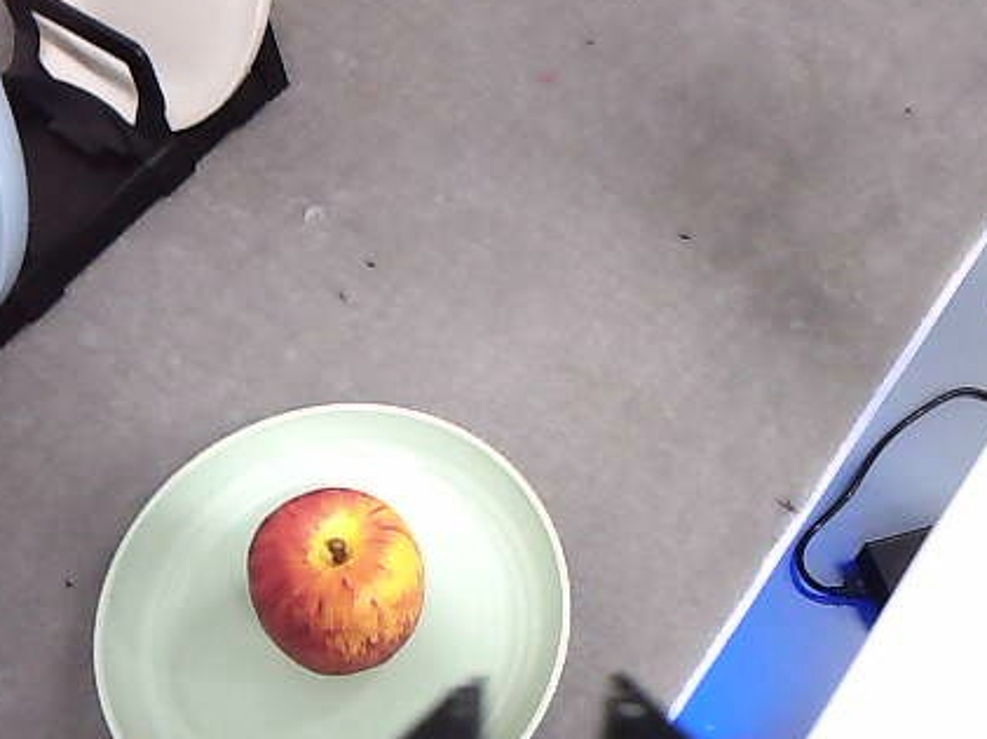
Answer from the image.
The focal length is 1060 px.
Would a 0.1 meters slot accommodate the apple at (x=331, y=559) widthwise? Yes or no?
Yes.
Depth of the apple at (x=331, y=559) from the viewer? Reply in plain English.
Estimated at 0.410 meters.
